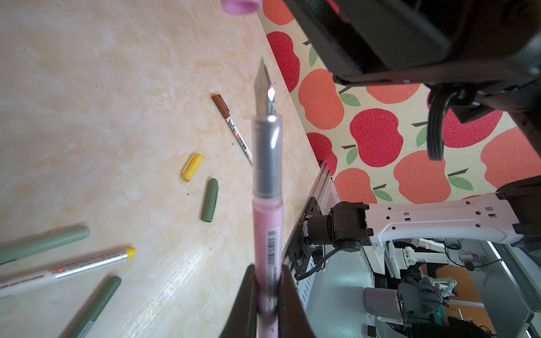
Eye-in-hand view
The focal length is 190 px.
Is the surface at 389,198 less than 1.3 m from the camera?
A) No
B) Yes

B

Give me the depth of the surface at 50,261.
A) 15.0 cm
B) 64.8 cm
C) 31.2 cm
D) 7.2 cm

A

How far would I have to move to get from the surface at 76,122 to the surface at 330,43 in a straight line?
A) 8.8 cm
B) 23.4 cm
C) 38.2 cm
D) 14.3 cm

B

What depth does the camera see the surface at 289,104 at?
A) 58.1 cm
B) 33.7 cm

A

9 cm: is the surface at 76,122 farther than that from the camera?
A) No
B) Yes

B

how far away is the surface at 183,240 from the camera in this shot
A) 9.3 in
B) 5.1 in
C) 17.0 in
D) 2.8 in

A

